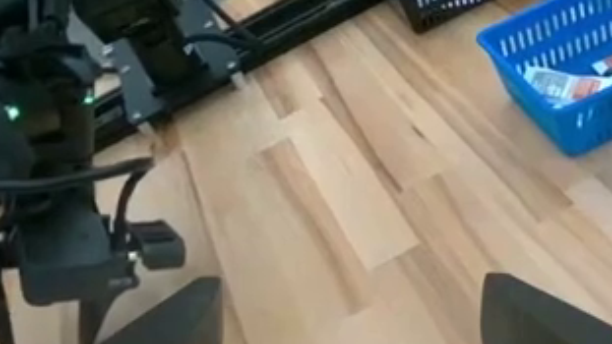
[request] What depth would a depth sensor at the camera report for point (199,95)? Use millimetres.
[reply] 645
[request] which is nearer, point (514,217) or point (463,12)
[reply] point (514,217)
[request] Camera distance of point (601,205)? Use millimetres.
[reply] 402
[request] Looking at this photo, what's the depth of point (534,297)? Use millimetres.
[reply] 93
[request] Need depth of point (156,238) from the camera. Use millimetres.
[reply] 440
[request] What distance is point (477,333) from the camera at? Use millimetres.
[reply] 370
